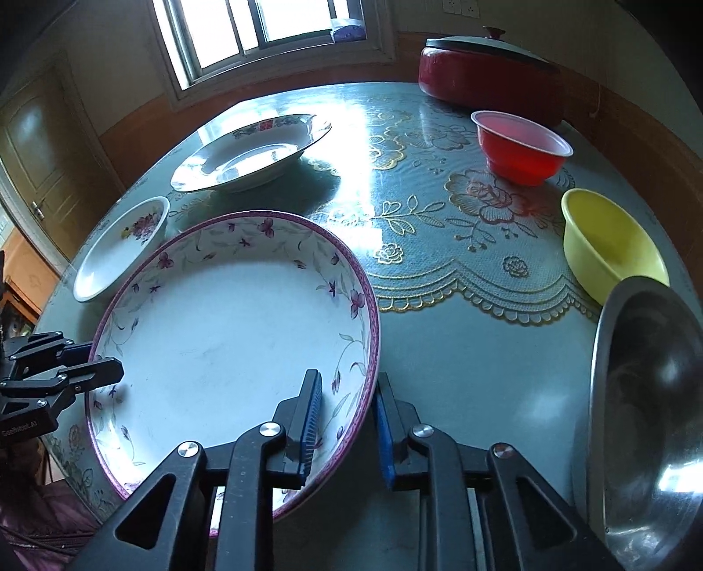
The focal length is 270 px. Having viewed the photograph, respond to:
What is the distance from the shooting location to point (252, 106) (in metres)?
0.564

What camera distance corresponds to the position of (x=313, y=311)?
153 mm

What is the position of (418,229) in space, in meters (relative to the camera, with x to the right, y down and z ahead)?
(0.055, -0.059, 0.195)

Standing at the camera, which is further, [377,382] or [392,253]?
[392,253]

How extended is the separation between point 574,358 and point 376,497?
0.142 meters

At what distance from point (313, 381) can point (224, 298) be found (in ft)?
0.320

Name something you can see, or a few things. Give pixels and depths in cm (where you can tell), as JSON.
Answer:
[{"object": "yellow bowl", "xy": [611, 246]}, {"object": "red bowl", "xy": [523, 147], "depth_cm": 17.2}, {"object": "steel bowl", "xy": [650, 409]}]

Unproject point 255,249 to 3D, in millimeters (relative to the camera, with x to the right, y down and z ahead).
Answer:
(-65, -41, 184)

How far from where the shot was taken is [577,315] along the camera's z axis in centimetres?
13.6

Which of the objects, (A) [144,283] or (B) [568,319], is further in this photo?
(A) [144,283]

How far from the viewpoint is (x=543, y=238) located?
177mm

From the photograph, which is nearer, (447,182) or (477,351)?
(477,351)

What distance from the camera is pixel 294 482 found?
0.210ft

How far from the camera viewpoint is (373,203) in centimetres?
22.0

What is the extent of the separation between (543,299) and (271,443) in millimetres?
179

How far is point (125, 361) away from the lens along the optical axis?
0.150 metres

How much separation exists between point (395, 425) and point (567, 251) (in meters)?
0.182

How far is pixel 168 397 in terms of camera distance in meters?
0.136
